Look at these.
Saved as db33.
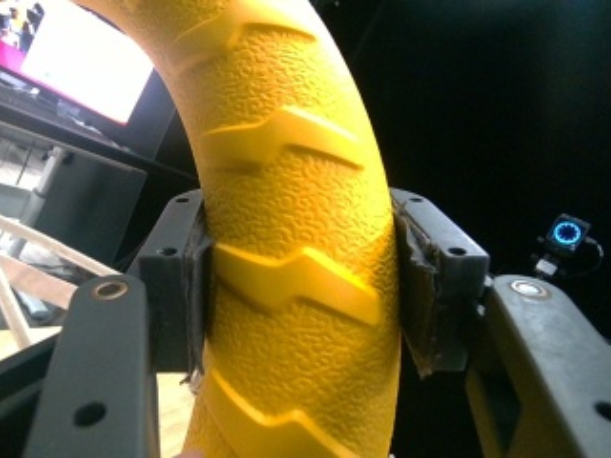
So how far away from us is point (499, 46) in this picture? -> About 1222 millimeters
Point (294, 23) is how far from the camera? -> About 88 millimeters
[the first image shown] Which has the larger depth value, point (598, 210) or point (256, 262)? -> Point (598, 210)
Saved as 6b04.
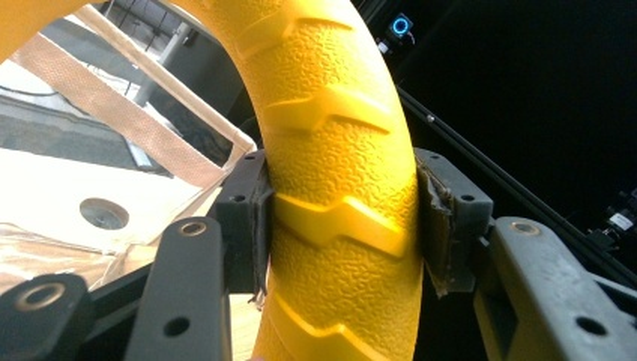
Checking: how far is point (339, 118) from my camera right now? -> About 83 millimeters
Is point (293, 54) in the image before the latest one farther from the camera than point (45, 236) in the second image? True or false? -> False
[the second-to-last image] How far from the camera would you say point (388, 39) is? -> About 1365 millimeters
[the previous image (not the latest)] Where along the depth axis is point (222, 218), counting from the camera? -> About 88 millimeters
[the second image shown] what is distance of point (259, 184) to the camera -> About 86 millimeters
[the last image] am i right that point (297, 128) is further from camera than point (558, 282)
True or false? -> True
